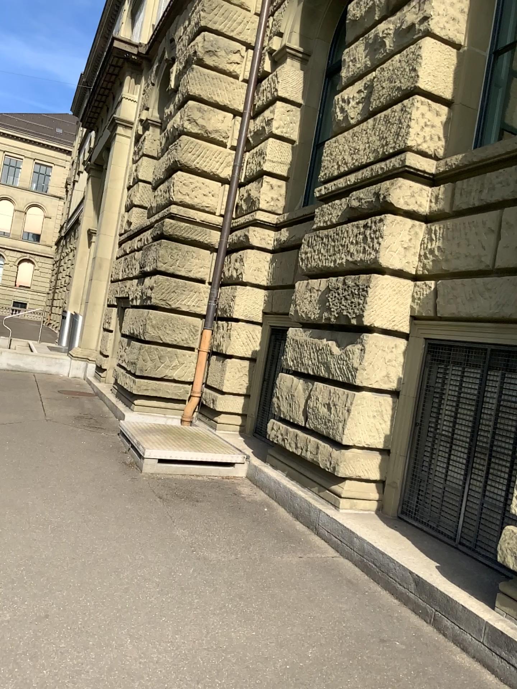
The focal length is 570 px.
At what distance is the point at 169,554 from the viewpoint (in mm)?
3770

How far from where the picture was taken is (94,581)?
3285mm

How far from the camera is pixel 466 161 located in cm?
450

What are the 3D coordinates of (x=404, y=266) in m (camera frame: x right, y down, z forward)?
(1.26, -0.61, 4.92)

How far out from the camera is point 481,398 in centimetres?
431

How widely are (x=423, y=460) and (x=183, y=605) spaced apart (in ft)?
8.29

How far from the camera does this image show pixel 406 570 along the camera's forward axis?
3.73 meters

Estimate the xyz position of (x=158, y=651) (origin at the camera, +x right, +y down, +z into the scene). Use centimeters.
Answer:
(-47, 150, 273)

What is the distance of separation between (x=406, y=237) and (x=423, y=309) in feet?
2.21

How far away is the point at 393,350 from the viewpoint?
193 inches

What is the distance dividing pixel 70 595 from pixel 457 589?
2.32 m

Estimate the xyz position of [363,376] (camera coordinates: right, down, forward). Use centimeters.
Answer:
(91, 34, 492)

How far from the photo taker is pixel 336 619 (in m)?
3.35

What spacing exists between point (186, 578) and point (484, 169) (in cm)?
363

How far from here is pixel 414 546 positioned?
4.27 m

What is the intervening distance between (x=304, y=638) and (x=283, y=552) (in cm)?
105

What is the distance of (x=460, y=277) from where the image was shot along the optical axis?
14.5 feet
